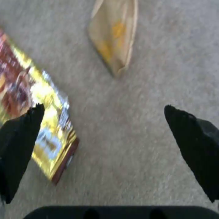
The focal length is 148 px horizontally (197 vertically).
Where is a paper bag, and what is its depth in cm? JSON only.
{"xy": [114, 33], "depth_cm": 19.1}
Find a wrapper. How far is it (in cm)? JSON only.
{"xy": [5, 72], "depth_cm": 18.1}
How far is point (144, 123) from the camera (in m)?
0.224
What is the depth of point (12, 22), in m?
0.209
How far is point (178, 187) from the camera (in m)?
0.215
